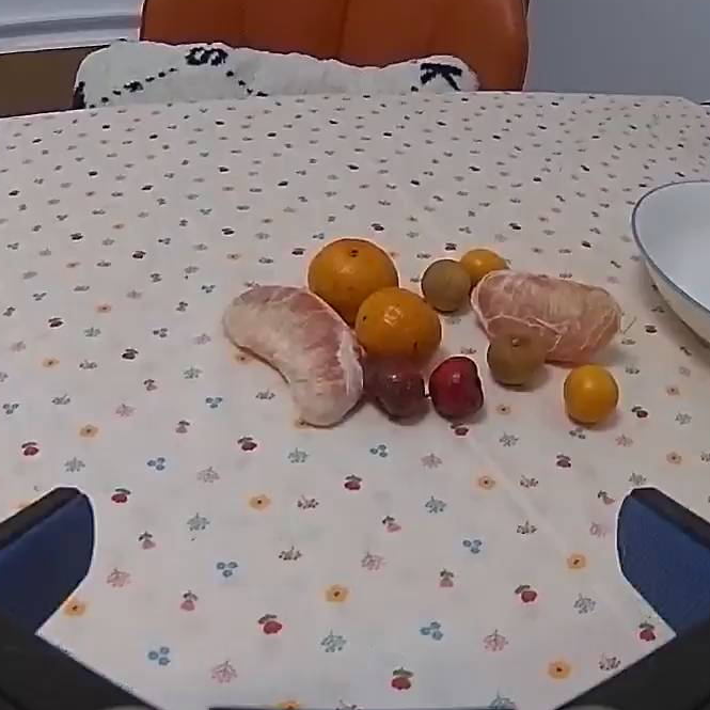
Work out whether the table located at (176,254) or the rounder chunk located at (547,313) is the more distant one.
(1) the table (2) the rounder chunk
(1) the table
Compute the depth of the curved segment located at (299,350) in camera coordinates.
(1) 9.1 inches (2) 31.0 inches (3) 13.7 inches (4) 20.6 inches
(3) 13.7 inches
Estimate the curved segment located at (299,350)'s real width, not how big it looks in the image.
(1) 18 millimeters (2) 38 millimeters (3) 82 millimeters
(2) 38 millimeters
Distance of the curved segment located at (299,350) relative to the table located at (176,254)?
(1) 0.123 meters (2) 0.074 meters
(1) 0.123 meters
